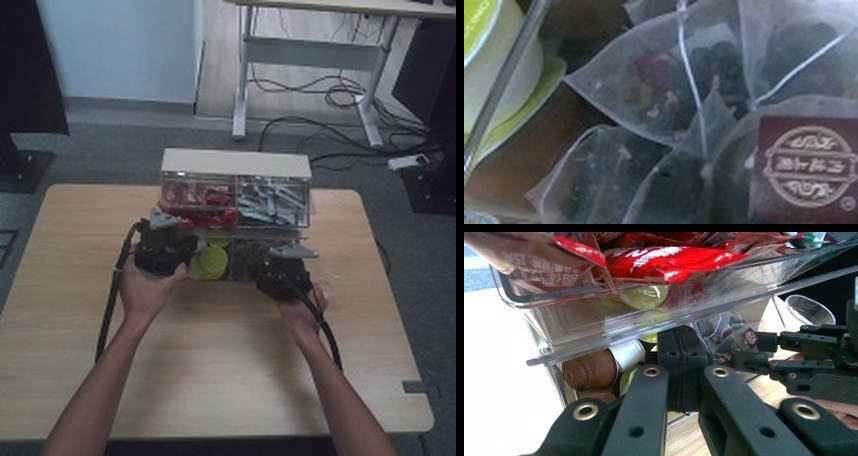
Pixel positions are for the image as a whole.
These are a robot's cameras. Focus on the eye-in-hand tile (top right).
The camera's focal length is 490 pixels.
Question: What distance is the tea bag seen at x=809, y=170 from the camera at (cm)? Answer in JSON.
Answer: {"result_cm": 7.4}

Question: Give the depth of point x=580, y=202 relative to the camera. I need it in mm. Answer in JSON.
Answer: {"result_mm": 134}

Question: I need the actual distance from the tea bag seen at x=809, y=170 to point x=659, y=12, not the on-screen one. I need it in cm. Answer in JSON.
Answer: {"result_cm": 8.1}

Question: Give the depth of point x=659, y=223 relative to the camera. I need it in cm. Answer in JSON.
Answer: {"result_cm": 7.6}

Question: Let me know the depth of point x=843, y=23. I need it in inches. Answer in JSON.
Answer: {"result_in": 4.9}

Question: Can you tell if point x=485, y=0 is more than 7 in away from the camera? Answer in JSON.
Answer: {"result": false}

